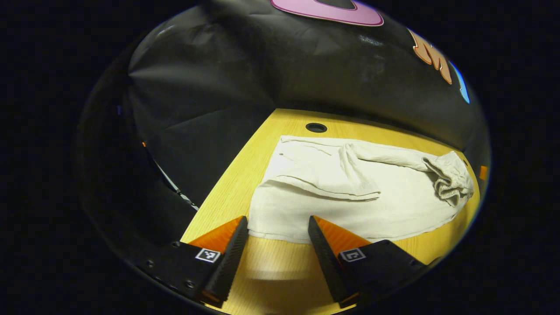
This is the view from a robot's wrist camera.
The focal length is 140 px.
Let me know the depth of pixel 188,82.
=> 307 mm.
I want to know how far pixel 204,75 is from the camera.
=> 307 mm.
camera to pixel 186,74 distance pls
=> 284 mm.
